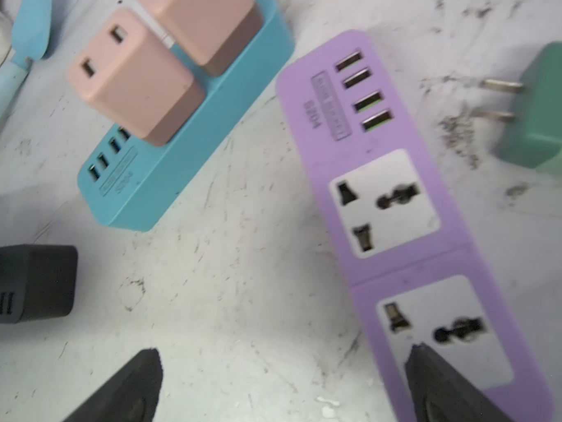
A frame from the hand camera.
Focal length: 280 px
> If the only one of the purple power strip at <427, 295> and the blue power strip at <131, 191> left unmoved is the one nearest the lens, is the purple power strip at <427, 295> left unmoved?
yes
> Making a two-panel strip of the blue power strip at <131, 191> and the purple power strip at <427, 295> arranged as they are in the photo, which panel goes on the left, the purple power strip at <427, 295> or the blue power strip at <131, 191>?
the blue power strip
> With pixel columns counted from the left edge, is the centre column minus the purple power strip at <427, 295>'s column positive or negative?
negative
